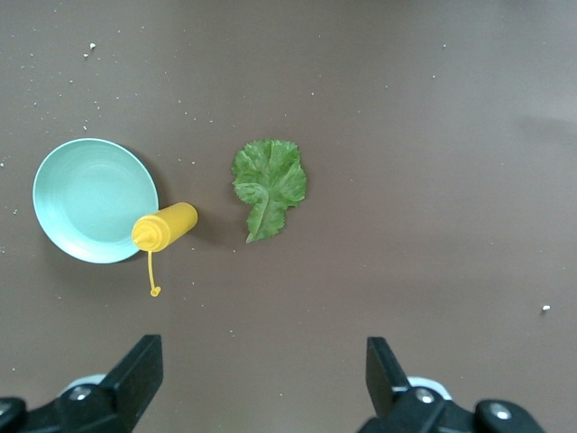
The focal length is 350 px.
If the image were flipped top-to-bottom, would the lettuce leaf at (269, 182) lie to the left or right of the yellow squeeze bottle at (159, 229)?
right
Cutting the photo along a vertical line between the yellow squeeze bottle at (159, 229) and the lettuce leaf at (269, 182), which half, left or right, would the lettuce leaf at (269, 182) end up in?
right
